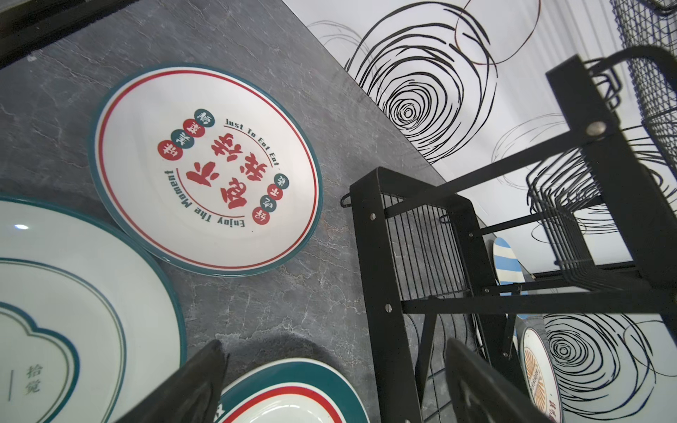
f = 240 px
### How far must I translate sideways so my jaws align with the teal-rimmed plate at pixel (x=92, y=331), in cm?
Left 15.7 centimetres.

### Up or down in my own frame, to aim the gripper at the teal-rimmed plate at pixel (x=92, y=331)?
Down.

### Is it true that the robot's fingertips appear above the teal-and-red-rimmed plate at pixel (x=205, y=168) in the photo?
No.

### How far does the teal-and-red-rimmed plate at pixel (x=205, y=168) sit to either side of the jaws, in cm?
Left 12.7 centimetres.

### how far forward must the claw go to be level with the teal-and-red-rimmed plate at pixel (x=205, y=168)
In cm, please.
16.1 centimetres.

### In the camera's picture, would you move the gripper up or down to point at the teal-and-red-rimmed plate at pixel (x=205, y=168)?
Up.

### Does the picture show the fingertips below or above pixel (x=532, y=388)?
Above.

